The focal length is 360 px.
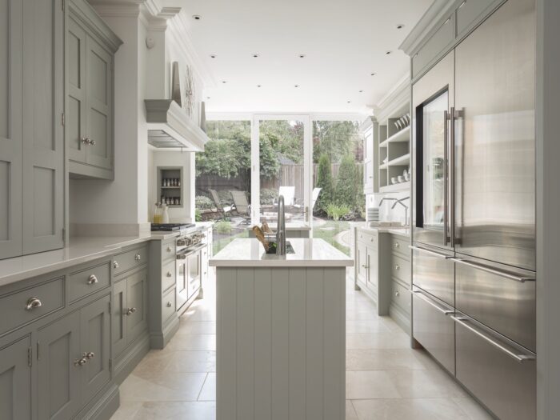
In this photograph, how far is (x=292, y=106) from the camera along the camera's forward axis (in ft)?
19.6

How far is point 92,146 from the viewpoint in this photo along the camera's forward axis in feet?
8.75

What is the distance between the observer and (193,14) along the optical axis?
322 centimetres

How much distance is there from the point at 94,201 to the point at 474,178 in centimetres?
286

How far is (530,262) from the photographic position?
5.38 ft

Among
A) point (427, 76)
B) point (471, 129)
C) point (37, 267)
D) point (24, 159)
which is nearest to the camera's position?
point (37, 267)

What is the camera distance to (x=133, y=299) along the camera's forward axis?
107 inches

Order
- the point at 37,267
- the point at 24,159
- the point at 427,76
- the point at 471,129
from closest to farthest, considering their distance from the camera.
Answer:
the point at 37,267, the point at 24,159, the point at 471,129, the point at 427,76

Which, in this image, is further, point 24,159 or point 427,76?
point 427,76

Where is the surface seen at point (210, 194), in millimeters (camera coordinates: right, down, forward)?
(-1220, -265, 6340)

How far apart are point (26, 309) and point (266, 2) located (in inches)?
110

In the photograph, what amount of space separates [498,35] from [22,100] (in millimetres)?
2401

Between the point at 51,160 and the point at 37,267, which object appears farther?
the point at 51,160

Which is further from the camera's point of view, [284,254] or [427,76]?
[427,76]

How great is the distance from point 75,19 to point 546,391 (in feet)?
10.9

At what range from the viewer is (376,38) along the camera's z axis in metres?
3.65

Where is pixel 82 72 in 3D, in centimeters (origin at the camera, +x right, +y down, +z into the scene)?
(-135, -94, 249)

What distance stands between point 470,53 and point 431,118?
0.64 meters

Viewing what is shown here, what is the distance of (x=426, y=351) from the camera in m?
3.03

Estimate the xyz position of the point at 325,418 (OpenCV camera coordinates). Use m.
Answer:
(0.23, 1.04, 1.81)

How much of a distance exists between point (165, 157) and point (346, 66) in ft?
8.73

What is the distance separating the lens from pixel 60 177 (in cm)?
207

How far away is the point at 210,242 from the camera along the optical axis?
5645 millimetres
